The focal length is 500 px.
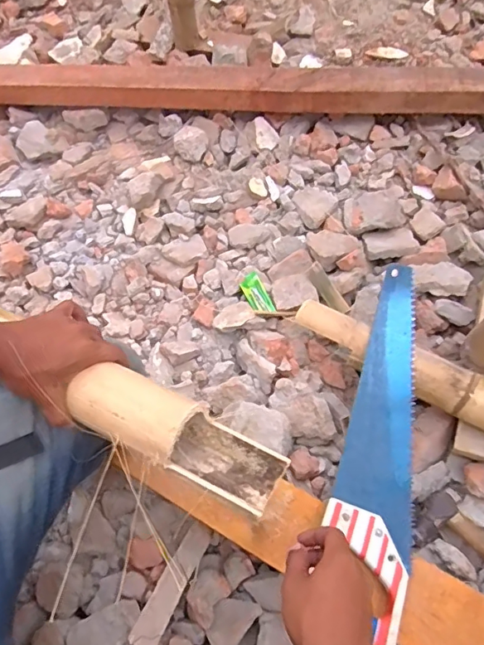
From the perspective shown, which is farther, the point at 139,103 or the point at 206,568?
the point at 139,103

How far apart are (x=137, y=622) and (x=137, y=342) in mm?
417

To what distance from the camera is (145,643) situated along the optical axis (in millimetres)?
613

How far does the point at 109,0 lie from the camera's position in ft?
4.511

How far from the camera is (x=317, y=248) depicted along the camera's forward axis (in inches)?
35.79

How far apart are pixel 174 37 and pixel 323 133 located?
0.501m

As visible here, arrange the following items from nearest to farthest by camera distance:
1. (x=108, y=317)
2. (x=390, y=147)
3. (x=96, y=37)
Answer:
1. (x=108, y=317)
2. (x=390, y=147)
3. (x=96, y=37)

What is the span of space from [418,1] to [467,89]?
19.72 inches

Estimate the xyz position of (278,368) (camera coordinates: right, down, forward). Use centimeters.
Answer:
(5.8, 7.4, 80.2)

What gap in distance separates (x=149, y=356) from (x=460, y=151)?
0.752 metres

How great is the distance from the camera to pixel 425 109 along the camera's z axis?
1.013 meters

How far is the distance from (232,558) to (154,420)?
34.0 cm

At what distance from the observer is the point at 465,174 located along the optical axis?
0.959m

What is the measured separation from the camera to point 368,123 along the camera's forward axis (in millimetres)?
1068

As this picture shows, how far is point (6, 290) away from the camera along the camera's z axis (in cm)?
92.1

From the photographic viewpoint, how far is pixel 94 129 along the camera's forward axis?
1.157m

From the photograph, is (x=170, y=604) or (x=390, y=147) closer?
(x=170, y=604)

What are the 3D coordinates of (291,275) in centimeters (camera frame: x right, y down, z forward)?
(8.8, -8.4, 88.5)

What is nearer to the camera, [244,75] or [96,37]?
[244,75]

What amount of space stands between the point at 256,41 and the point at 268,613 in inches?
45.67

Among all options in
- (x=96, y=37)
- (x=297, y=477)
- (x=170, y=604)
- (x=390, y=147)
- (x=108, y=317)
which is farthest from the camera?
(x=96, y=37)

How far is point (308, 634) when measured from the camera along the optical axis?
36.2cm

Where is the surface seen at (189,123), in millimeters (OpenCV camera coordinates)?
(-119, -451, 1123)
